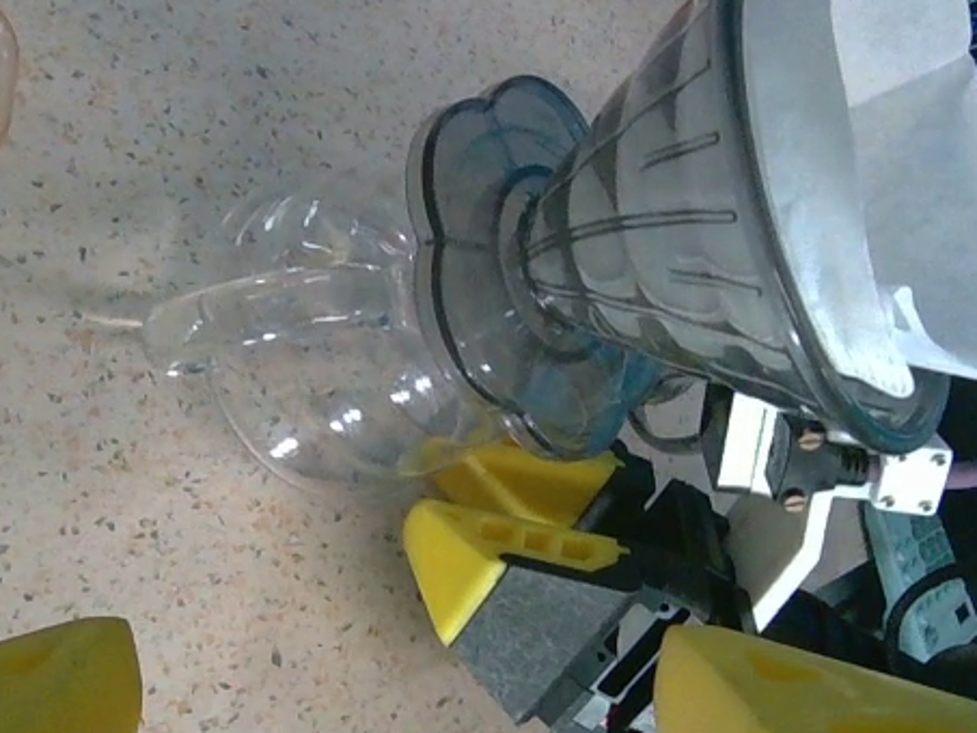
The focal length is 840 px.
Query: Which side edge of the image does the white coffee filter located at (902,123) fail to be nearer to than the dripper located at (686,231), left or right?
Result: Left.
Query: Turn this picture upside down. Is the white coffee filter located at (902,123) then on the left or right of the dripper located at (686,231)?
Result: Left.
